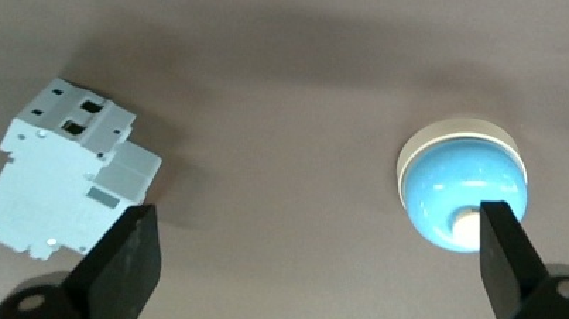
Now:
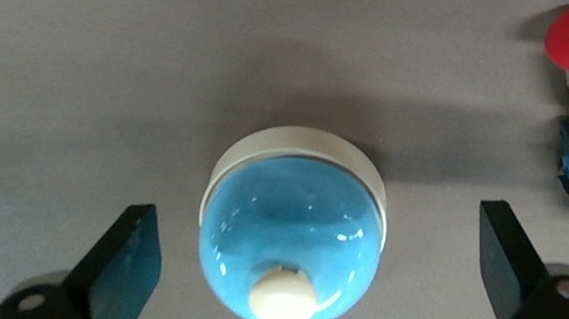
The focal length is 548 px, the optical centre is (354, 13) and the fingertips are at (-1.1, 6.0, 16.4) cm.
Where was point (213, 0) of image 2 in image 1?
[419, 34]
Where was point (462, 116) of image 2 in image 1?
out of view
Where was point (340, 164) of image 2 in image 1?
[498, 141]
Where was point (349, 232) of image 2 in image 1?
[507, 185]
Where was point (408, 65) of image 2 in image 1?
[546, 75]
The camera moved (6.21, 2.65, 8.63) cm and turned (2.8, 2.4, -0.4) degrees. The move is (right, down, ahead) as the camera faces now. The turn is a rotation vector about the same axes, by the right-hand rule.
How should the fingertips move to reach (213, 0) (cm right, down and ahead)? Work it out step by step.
Match in image 1: (419, 34)
Lens distortion: small
With the camera's turn undone = (419, 34) rotated by (-2.8, -2.4, 0.4) degrees = (396, 61)
Disparity in x = 396 − 213 = 183 px
Pixels from centre = 396 − 354 = 42 px
Depth = (focal length × move right − pixels from centre × move ahead) ÷ disparity = (548 × 6.21 − 42 × 8.63) ÷ 183 = (3403.08 − 362.46) ÷ 183 = 3040.62 ÷ 183 = 16.6 cm
Right of the camera = (x − centre x) × depth ÷ focal length = (213 − 354) × 16.6 ÷ 548 = -4.3 cm
Down from the camera = (y − centre y) × depth ÷ focal length = (0 − 13) × 16.6 ÷ 548 = -0.4 cm
Offset = (right, down, depth) − fingertips = (-4.3, -0.4, 16.6) − (-1.1, 6.0, 16.4) = (-3.2, -6.4, 0.2) cm
Would the fingertips close on that exact spot? no
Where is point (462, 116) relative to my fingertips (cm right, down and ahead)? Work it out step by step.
Match in image 1: out of view, so can't triangulate
Depth ≈ 17.9 cm
Right of the camera = (x − centre x) × depth ÷ focal length = (462 − 354) × 17.9 ÷ 548 = 3.5 cm
Down from the camera = (y − centre y) × depth ÷ focal length = (116 − 13) × 17.9 ÷ 548 = 3.4 cm
Offset = (right, down, depth) − fingertips = (3.5, 3.4, 17.9) − (-1.1, 6.0, 16.4) = (4.6, -2.6, 1.5) cm
Would the fingertips close on that exact spot? no
